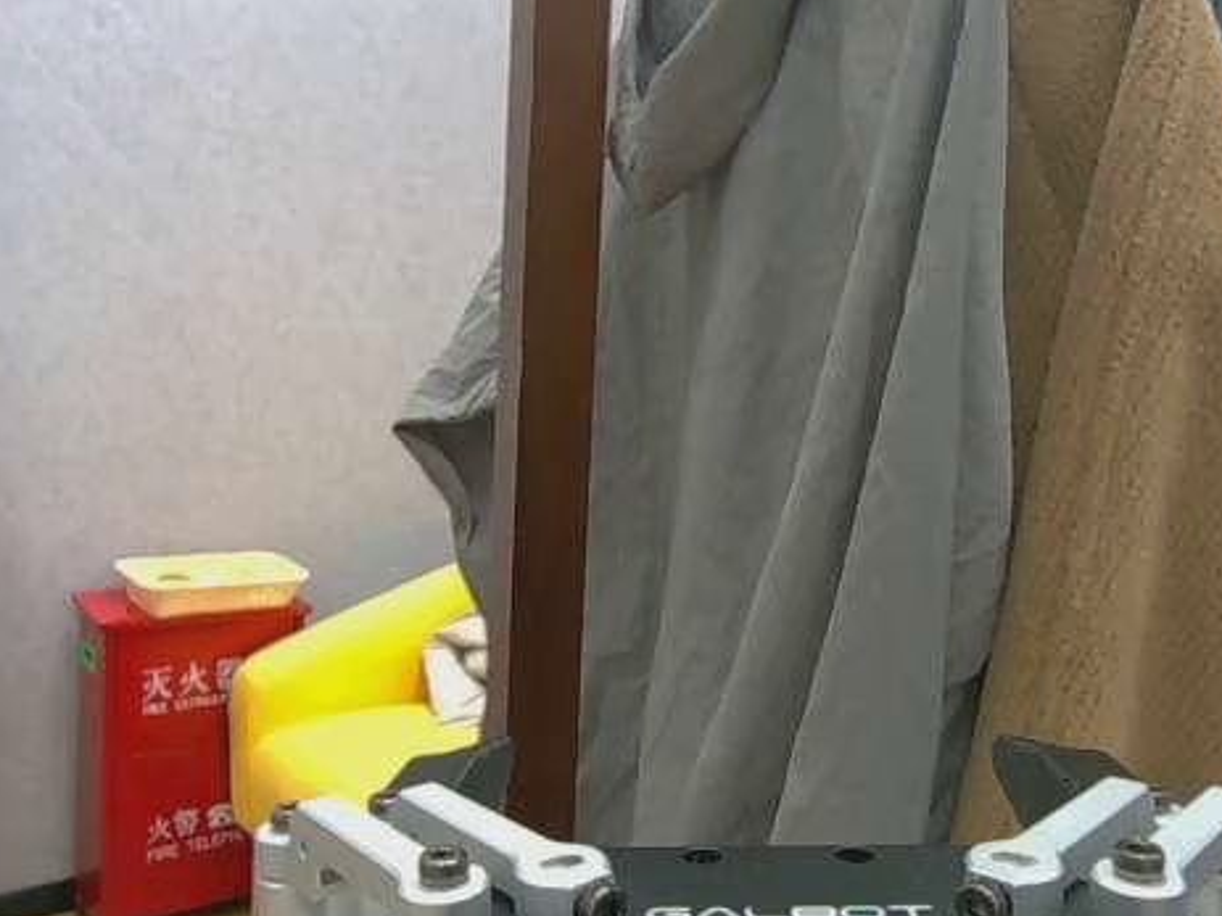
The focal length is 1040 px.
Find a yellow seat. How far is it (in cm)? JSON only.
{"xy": [352, 706], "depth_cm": 168.9}
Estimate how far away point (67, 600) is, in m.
1.82
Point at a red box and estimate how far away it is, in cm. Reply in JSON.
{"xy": [180, 753], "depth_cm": 166.6}
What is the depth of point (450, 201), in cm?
225.4
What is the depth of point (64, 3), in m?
1.74
